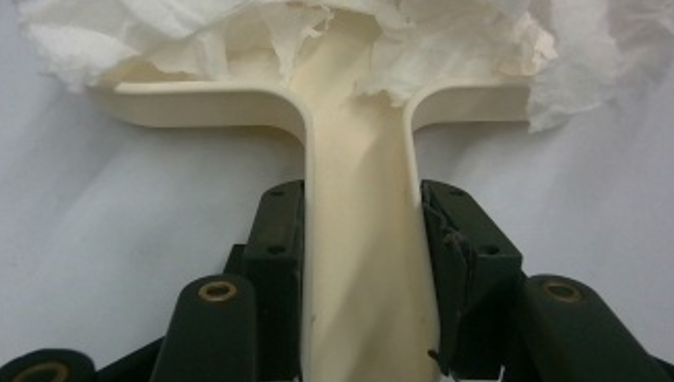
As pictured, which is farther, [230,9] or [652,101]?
[652,101]

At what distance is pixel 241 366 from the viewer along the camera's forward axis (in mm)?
55

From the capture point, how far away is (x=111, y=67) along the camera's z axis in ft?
0.308

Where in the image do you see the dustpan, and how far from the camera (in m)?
(357,268), 0.097 m

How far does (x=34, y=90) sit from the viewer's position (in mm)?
152

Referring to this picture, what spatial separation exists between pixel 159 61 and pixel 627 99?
5.76 inches

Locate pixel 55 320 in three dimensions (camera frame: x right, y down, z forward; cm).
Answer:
(-7.7, 3.5, 11.9)

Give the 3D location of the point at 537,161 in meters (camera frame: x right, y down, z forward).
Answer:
(0.062, -0.009, 0.143)

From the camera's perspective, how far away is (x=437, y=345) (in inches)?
3.18

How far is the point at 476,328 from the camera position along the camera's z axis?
2.93 inches

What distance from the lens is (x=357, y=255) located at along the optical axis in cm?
9.8

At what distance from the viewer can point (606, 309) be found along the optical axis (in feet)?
0.218

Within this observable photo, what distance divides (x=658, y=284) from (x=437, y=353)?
0.279 feet

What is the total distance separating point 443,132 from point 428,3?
4.2 cm

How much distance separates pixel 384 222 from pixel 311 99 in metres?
0.039

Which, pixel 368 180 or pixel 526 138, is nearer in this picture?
pixel 368 180

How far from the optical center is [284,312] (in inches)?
2.90

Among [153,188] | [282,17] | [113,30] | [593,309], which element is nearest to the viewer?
[593,309]
